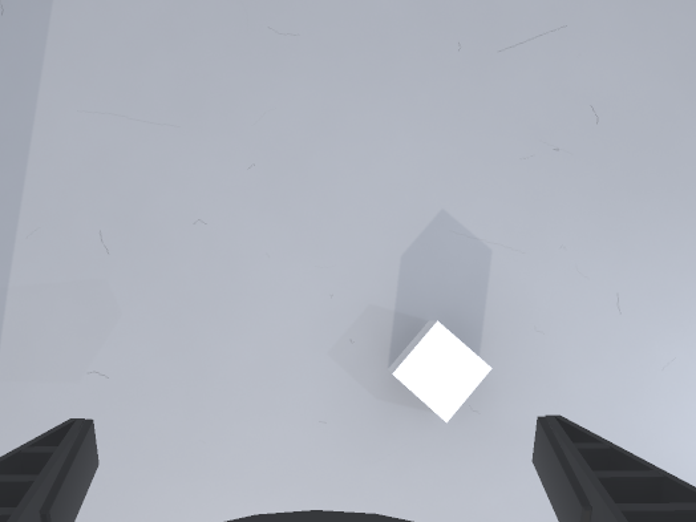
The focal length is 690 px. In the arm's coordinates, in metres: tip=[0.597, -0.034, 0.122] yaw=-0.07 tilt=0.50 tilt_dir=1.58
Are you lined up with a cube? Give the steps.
Cube: pixel (440, 369)
Spot straight below the gripper: (328, 384)
Offset right in the picture ≈ 0.041 m
Offset up in the picture ≈ 0.008 m
Picture right, in the arm's axes = (cos(yaw), sin(yaw)) = (cos(-0.07), sin(-0.07)) = (0.998, -0.070)
Picture up, in the arm's axes = (-sin(yaw), cos(yaw)) = (0.070, 0.998)
Move = offset right · picture right + offset up · picture up = 0.041 · (0.998, -0.070) + 0.008 · (0.070, 0.998) = (0.041, 0.005) m
Goal = tip + move = (0.597, -0.034) + (0.041, 0.005) = (0.638, -0.029) m
Distance to move = √(0.041² + 0.005²) = 0.041 m
Lined up (within 0.02 m)? 0.041 ≥ 0.02, so no
